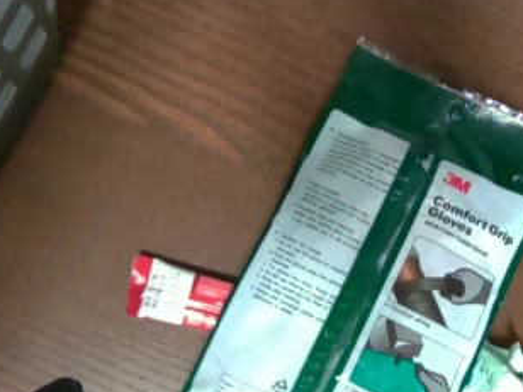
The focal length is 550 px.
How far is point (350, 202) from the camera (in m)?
0.304
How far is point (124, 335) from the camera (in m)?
0.305
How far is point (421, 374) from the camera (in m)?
0.290
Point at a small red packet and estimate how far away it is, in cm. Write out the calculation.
Location: (180, 294)
Endpoints: (169, 321), (185, 266)
Size in the image = √((185 − 169)² + (321 − 266)²) = 57 px
True size ≈ 3.2 cm
Depth = focal length × true size / size in the image = 550 × 3.2 / 57 = 30.9 cm
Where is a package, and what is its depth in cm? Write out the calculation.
Location: (388, 257)
Endpoints: (241, 277), (462, 386)
Size in the image = √((462 − 241)² + (386 − 277)²) = 246 px
True size ≈ 13.0 cm
Depth = focal length × true size / size in the image = 550 × 13.0 / 246 = 29.1 cm
